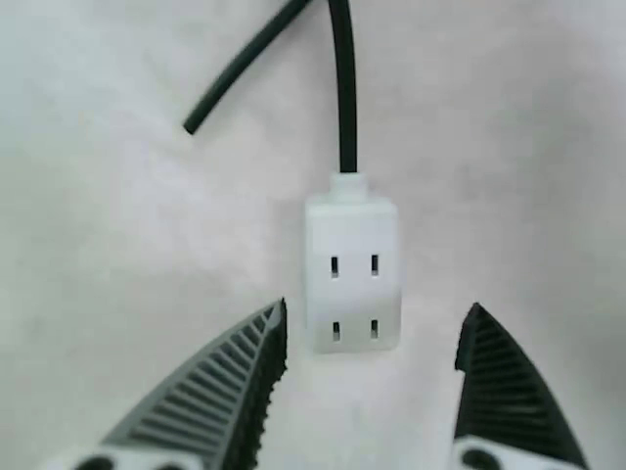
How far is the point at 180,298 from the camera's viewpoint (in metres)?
0.169

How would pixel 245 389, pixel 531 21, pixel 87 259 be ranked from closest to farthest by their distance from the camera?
pixel 245 389 < pixel 531 21 < pixel 87 259

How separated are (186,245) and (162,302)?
26 mm

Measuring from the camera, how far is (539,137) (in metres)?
0.143

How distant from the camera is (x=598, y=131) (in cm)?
14.1

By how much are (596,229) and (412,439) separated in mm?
105

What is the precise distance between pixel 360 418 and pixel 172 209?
11.0 cm

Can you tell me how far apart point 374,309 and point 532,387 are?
49 mm

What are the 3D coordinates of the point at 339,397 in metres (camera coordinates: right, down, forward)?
(0.010, 0.065, 0.176)

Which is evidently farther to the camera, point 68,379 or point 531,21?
point 68,379

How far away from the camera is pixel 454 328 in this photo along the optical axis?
0.165 meters

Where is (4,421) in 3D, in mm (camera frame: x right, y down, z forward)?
(-135, 81, 191)

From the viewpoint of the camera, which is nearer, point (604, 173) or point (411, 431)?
point (604, 173)

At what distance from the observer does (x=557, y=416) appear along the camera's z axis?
0.277 ft

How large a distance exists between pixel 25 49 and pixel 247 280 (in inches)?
4.20

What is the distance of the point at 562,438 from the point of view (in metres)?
0.079

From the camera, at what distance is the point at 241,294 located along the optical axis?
167mm

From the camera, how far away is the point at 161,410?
86 mm

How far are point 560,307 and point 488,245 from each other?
36 mm

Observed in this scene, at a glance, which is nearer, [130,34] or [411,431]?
[130,34]

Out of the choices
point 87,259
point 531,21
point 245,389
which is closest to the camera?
point 245,389

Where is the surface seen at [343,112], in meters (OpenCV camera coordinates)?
(0.009, -0.036, 0.130)

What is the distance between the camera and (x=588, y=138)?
0.466 feet
